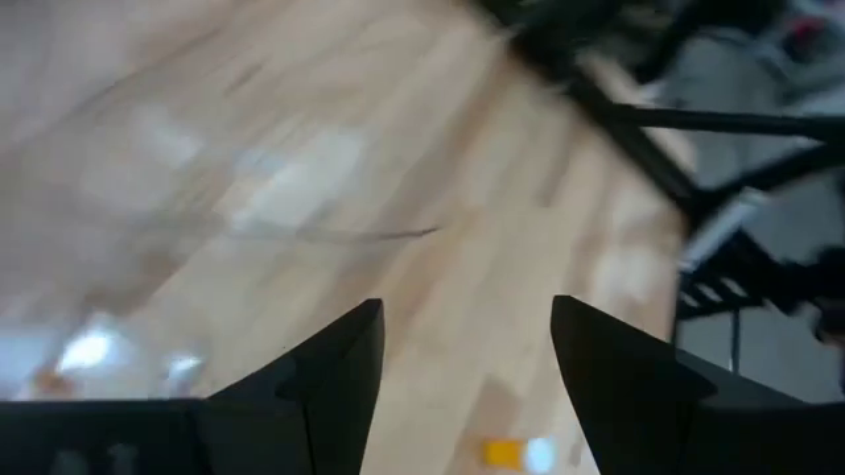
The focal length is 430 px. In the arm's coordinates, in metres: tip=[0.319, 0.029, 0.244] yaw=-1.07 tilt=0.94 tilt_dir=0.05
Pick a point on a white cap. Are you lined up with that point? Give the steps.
White cap: at (538, 455)
Where the gripper would land if it went straight down: (262, 403)
Error right in the image ≈ 0.203 m
Error up in the image ≈ -0.033 m
Image right, in the arm's axes = (cos(yaw), sin(yaw)) = (cos(-1.07), sin(-1.07)) = (0.480, -0.877)
Image up, in the arm's axes = (-sin(yaw), cos(yaw)) = (0.877, 0.480)
Move = error right * image right + error up * image up = 0.203 * (0.480, -0.877) + (-0.033) * (0.877, 0.480) = (0.068, -0.194) m
Target = tip + move = (0.319, 0.029) + (0.068, -0.194) = (0.387, -0.165) m
Distance to move = sqrt(0.068^2 + (-0.194)^2) = 0.206 m
Lined up (within 0.02 m)? 0.206 >= 0.02, so no
